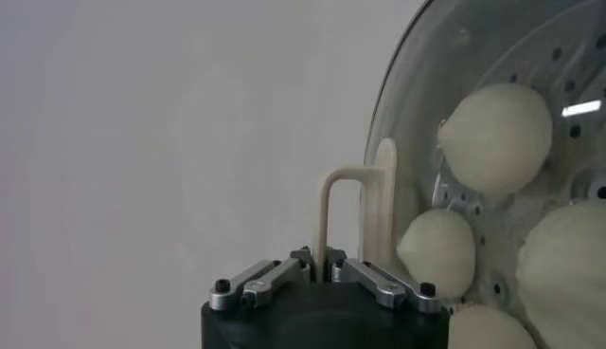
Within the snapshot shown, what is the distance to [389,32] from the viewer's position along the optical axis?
510 millimetres

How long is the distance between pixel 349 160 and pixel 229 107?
211 mm

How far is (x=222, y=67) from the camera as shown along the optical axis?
50.1 centimetres

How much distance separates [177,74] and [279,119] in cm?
18.2

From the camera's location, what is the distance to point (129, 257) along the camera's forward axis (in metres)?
0.492

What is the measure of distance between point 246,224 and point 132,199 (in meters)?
0.189

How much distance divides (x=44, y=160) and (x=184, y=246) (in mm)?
263

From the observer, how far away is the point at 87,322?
487mm

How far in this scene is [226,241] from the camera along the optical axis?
494 mm

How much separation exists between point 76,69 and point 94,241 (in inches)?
10.95

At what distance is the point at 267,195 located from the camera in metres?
0.498

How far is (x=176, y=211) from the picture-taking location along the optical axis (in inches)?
19.59

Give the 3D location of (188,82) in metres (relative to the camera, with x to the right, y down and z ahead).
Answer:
(-0.187, -0.152, 0.503)

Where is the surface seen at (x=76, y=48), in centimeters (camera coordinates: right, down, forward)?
(-37.2, -20.7, 50.2)

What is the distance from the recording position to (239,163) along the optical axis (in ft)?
1.633

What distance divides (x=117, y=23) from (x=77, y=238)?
0.353m

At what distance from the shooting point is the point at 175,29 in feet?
1.654

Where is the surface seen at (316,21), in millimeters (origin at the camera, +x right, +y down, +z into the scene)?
(20, -251, 505)
